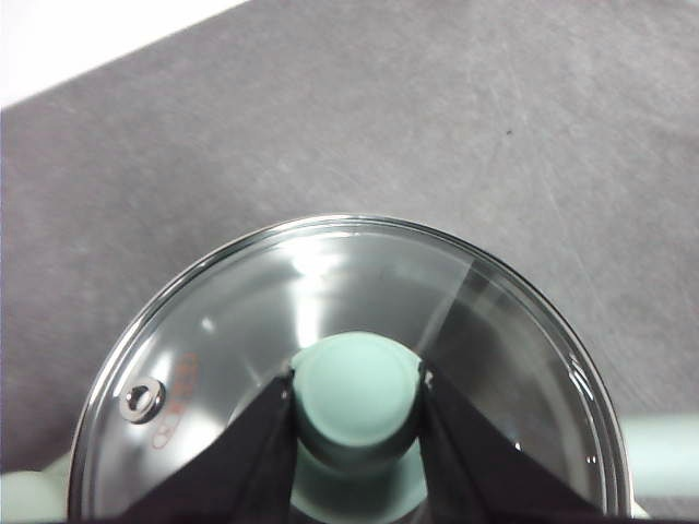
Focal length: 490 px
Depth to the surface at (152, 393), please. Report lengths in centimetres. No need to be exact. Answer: About 15 centimetres.
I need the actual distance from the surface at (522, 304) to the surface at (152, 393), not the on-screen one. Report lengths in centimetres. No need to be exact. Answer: About 13 centimetres.
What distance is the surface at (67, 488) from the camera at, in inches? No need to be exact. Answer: About 5 inches.
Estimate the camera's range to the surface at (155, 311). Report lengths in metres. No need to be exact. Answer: About 0.16 metres.
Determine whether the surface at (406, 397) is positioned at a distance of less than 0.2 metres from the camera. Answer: Yes.
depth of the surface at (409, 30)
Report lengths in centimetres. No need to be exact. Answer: About 48 centimetres.
